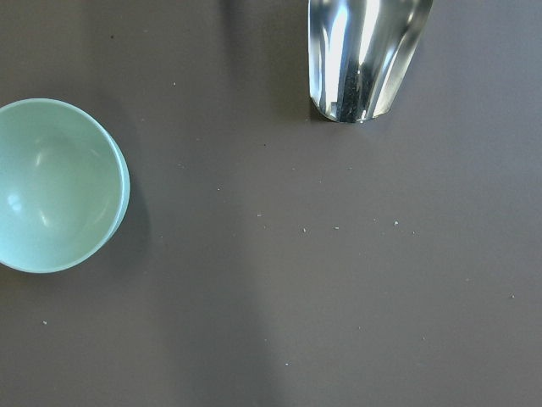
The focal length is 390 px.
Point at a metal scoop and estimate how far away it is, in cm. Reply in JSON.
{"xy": [362, 40], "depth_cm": 32.2}
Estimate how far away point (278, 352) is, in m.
0.357
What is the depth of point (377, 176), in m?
0.348
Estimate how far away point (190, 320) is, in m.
0.359
